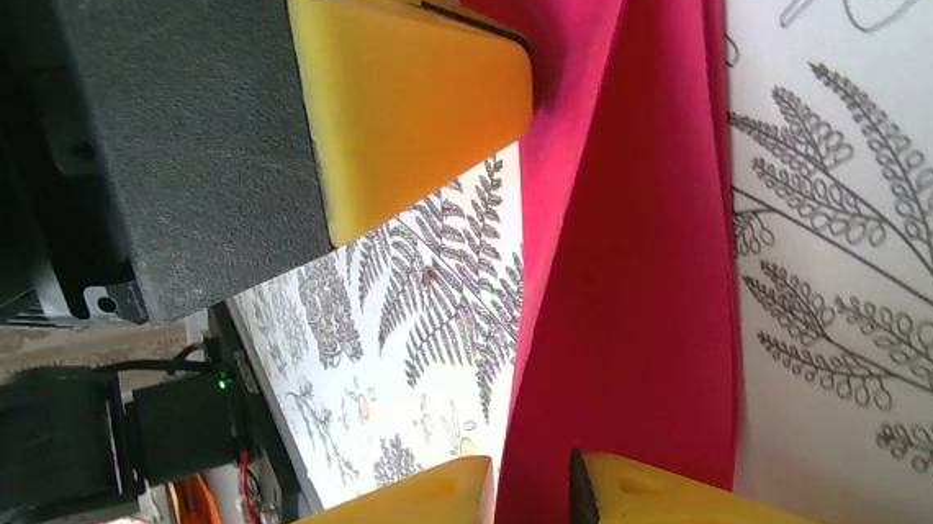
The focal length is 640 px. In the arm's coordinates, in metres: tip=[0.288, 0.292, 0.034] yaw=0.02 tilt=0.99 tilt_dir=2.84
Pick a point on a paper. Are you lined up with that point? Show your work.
Paper: at (631, 223)
Spot straight below the gripper: (541, 480)
Offset right in the picture ≈ 0.000 m
Offset up in the picture ≈ 0.036 m
Picture right, in the arm's axes = (cos(yaw), sin(yaw)) = (cos(0.02), sin(0.02)) = (1.000, 0.020)
Picture up, in the arm's axes = (-sin(yaw), cos(yaw)) = (-0.020, 1.000)
Move = offset right × picture right + offset up × picture up = 0.000 × (1.000, 0.020) + 0.036 × (-0.020, 1.000) = (-0.001, 0.036) m
Target = tip + move = (0.288, 0.292) + (-0.001, 0.036) = (0.287, 0.328) m
Distance to move = √((-0.001)² + 0.036²) = 0.036 m
Lined up (within 0.02 m)? 0.036 ≥ 0.02, so no
